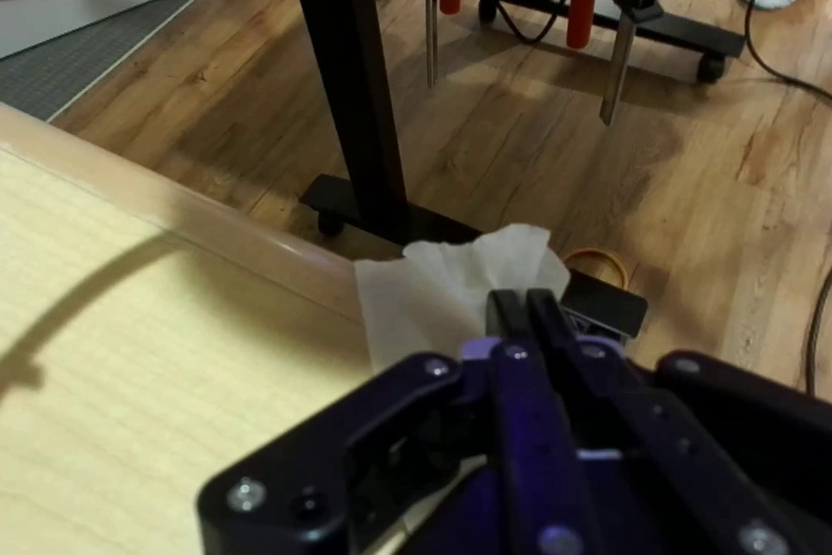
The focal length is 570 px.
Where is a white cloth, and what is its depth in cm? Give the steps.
Location: (421, 307)
Edges: (362, 314), (569, 273)
Apparent size = √((569 - 362)² + (314 - 273)²) = 211 px
Actual size ≈ 6.7 cm
Depth = focal length · actual size / apparent size = 570 · 6.7 / 211 = 18.1 cm
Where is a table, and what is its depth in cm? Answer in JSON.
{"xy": [77, 345], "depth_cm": 19.2}
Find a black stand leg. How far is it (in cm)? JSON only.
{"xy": [357, 104], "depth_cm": 79.3}
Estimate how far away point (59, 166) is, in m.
0.236
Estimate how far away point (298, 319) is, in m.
0.191
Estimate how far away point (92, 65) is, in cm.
149.2
